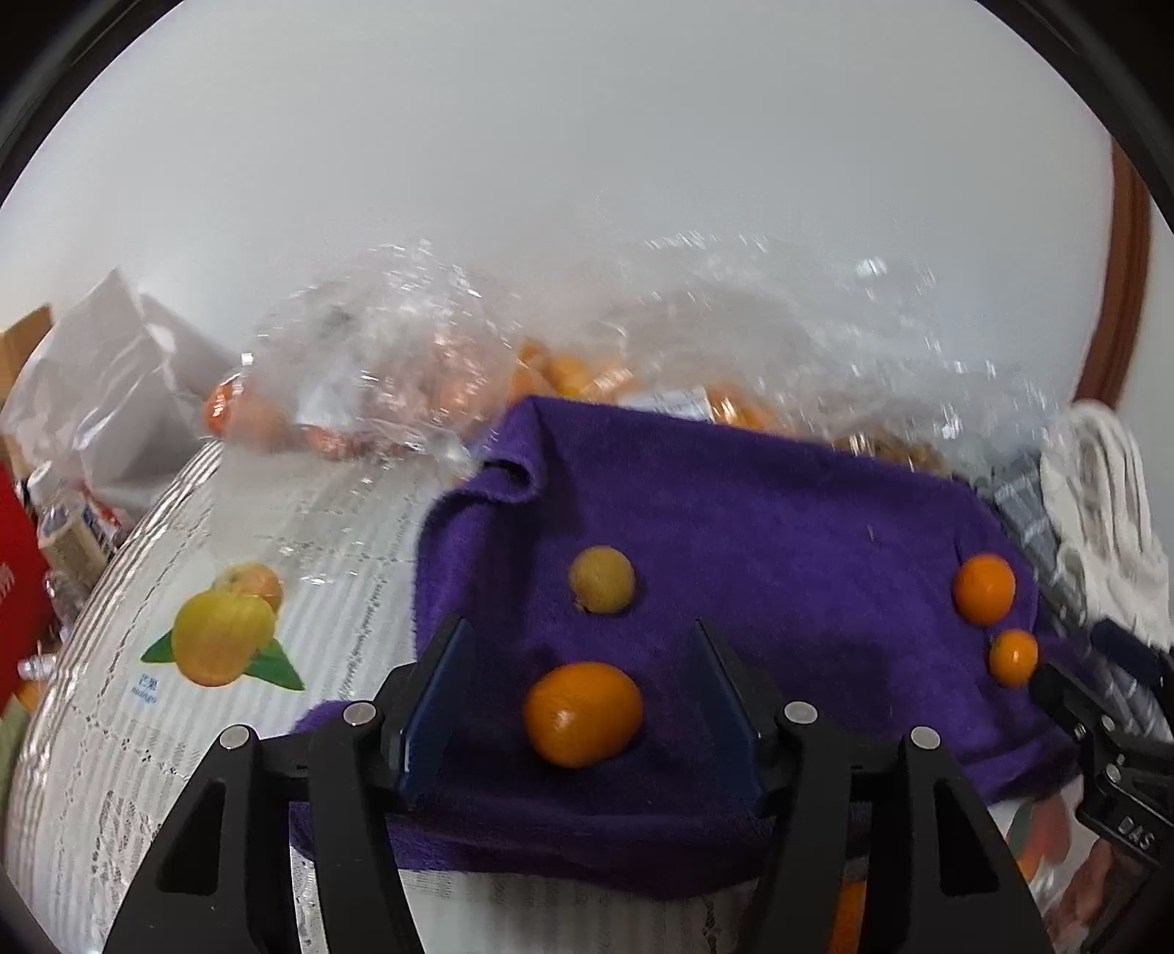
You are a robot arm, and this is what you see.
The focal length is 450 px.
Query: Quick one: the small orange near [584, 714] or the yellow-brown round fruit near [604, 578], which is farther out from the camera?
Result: That's the yellow-brown round fruit.
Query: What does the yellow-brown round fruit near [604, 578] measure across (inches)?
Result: It's about 1.0 inches across.
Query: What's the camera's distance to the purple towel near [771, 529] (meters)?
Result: Around 0.229 meters.
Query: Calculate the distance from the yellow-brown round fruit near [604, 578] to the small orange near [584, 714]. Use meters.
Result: Looks like 0.060 meters.
